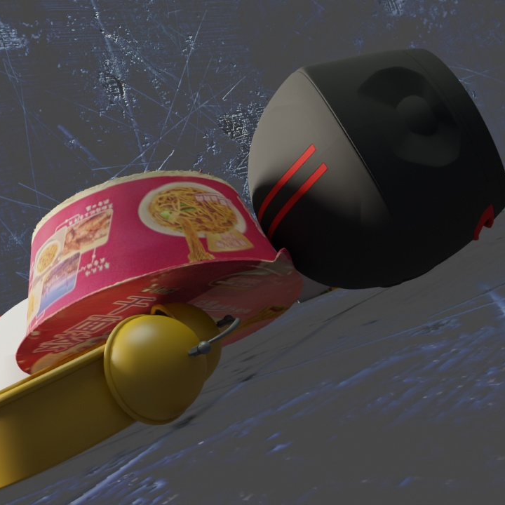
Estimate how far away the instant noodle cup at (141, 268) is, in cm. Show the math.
Endpoints: (27, 317), (300, 275)
Real size ≈ 18.1 cm
Size in pixels = sqrt((300 - 27)^2 + (317 - 275)^2) = 276 px
Focal length ≈ 640 px
Distance from the camera = focal length * real size / size in pixels = 640 * 18.1 / 276 = 42.0 cm
